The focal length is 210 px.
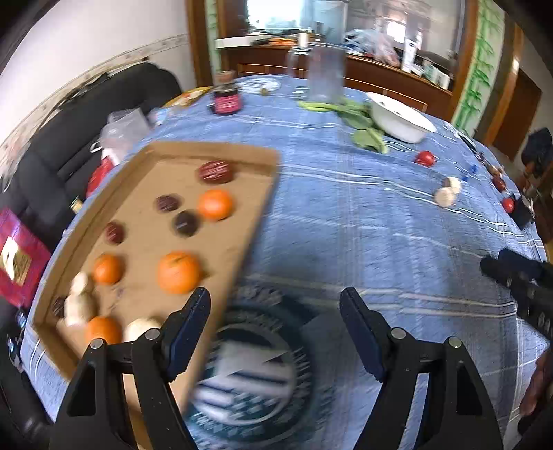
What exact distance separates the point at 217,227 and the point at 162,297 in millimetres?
88

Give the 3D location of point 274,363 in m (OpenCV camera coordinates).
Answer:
(-0.001, 0.099, 0.140)

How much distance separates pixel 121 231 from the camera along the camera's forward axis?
19.4 centimetres

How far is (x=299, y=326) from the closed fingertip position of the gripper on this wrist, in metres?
0.051

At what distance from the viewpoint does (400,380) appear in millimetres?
47

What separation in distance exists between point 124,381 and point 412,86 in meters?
1.153

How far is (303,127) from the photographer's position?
13.09 inches

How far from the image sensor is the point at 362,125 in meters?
0.335

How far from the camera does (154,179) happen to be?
25.7 cm

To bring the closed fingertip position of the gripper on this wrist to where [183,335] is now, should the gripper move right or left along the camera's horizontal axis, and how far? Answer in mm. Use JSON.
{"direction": "left", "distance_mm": 37}

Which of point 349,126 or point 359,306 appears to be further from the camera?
point 349,126

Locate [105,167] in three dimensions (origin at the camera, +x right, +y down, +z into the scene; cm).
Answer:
(-56.9, -21.8, 51.4)

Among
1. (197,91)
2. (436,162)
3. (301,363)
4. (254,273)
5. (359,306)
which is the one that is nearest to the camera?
(359,306)

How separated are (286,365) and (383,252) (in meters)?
0.141

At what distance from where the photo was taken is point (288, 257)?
0.636 feet

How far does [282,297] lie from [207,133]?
0.294m

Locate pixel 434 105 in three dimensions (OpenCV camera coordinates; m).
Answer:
(0.710, -0.566, 0.616)

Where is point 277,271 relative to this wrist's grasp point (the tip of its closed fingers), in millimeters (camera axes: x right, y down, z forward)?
(2, 0, 55)

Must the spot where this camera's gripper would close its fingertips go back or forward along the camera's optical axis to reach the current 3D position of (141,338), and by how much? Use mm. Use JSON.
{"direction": "back", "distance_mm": 66}

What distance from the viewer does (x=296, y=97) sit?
1.377 feet

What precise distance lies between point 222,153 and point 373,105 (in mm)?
292

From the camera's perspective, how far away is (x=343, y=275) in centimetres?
18.2

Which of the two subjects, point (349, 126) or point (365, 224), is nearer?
point (365, 224)

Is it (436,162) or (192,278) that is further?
(436,162)

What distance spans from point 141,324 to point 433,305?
0.261 metres

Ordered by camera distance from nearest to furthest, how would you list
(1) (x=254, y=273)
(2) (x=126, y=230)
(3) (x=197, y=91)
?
(1) (x=254, y=273)
(2) (x=126, y=230)
(3) (x=197, y=91)

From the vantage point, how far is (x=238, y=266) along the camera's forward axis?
0.582 ft
